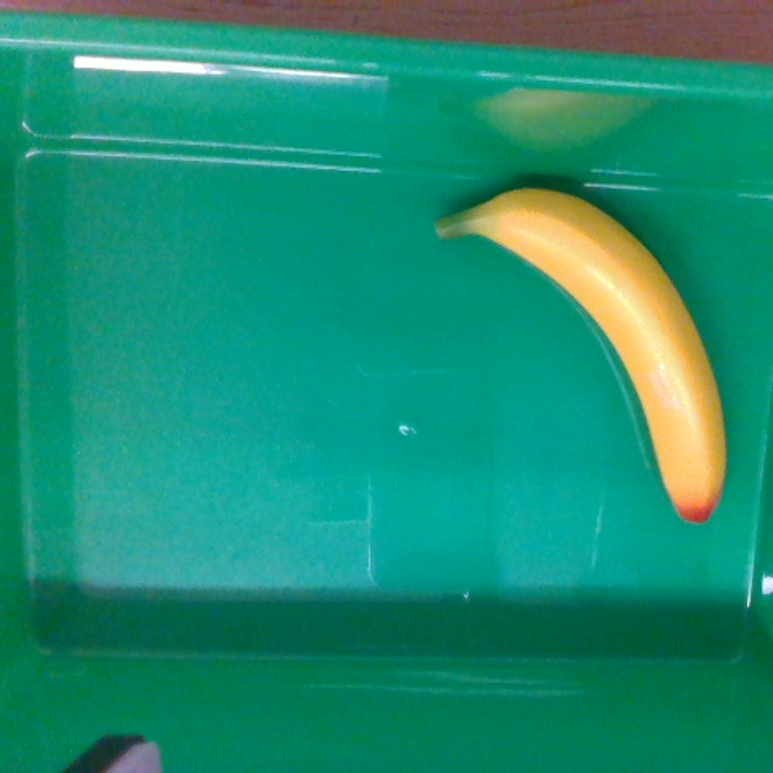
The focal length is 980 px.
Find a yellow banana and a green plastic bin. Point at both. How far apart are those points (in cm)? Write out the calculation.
Yellow banana: pixel (628, 330), depth ≈ 42.4 cm
Green plastic bin: pixel (206, 403), depth ≈ 45.0 cm
Gap across the image ≈ 19.2 cm
Depth gap = 45.0 - 42.4 = 2.6 cm
Total distance = sqrt(gap across the image^2 + depth gap^2) = sqrt(19.2^2 + 2.6^2) = 19.4 cm
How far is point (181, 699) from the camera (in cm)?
44.2
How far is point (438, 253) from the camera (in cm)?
44.8
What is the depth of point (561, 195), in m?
0.429
